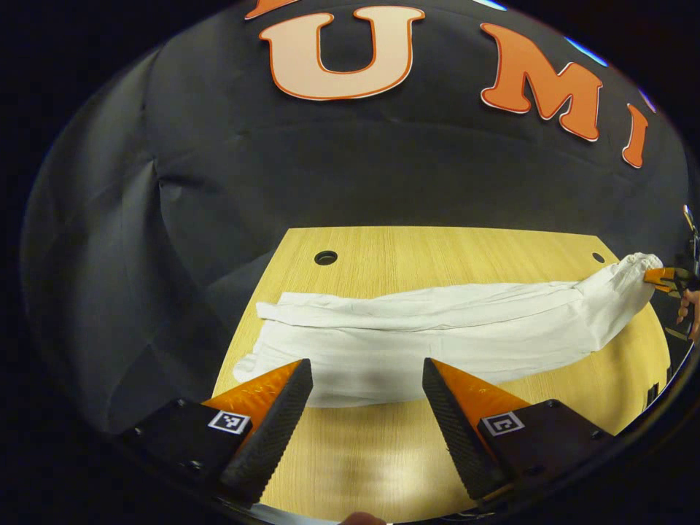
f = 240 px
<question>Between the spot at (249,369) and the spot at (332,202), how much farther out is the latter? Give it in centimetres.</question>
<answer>26.1</answer>
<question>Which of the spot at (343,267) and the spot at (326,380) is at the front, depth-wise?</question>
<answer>spot at (326,380)</answer>
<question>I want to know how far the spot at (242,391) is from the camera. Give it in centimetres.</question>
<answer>9.6</answer>
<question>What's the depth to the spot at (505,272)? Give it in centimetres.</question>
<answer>50.0</answer>
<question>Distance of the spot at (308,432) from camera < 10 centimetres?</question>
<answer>No.</answer>
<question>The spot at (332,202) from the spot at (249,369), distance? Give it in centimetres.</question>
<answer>50.2</answer>
